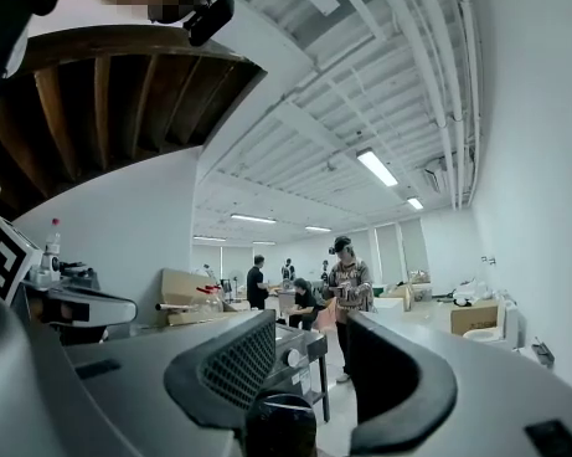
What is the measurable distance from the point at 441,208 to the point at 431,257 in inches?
51.38

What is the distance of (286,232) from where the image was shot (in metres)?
5.393

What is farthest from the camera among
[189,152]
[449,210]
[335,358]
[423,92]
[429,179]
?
[449,210]

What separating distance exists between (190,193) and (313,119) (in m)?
1.498

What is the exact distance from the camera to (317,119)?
5.756ft

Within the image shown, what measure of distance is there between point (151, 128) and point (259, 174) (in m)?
1.806

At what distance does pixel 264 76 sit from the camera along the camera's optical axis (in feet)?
3.464

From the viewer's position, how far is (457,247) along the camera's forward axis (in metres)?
3.416

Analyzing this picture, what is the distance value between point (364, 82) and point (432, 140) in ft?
4.763

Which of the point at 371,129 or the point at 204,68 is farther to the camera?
the point at 371,129

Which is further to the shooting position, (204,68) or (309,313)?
(309,313)

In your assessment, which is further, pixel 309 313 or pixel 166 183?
pixel 309 313

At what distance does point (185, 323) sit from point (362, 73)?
214.7 cm

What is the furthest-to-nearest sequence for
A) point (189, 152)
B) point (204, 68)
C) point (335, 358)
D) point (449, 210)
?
point (449, 210), point (335, 358), point (189, 152), point (204, 68)

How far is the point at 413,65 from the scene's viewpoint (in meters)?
0.990

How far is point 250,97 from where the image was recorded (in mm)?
1222

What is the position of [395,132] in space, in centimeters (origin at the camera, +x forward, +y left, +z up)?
(184.6, -128.8, 116.1)

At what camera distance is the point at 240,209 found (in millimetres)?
4435

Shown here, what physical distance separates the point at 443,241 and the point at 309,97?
4555mm

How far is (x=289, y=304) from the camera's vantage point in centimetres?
457.6

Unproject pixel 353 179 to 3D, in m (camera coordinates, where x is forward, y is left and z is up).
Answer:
(3.110, -1.183, 0.877)

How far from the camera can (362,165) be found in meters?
2.337

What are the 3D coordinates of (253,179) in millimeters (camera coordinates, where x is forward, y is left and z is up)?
(3108, 556, 827)
